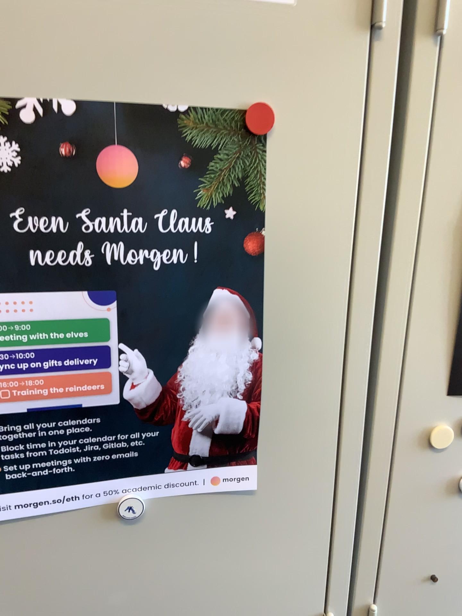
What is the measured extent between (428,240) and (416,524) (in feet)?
1.26

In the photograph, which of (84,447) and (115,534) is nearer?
(84,447)

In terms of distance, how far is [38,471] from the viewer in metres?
0.54

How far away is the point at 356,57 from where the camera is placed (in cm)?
52

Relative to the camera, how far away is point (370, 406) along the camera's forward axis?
0.63 metres

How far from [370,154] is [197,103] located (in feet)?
0.63

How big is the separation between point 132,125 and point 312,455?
425 millimetres

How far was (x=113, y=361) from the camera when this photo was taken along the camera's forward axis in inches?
20.6

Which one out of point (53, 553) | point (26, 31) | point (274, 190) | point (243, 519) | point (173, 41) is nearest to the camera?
point (26, 31)

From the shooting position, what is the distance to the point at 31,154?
471 millimetres

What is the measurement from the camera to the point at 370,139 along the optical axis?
542 mm

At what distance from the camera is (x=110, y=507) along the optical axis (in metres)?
0.58

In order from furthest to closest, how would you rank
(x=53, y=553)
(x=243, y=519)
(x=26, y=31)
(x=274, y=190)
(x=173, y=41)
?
(x=243, y=519), (x=53, y=553), (x=274, y=190), (x=173, y=41), (x=26, y=31)

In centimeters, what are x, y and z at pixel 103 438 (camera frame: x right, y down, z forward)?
(-13, 14, 55)

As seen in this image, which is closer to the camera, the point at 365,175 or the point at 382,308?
the point at 365,175

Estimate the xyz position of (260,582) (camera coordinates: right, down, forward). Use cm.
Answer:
(4, 36, 65)

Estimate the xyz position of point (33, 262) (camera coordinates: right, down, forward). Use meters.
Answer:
(-0.19, -0.04, 0.49)

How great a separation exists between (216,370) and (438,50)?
413 mm

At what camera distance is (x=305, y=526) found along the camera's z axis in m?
0.65

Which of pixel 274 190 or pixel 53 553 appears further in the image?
pixel 53 553

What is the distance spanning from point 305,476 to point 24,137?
488 millimetres

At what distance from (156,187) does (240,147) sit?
9 centimetres

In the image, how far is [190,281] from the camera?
20.8 inches
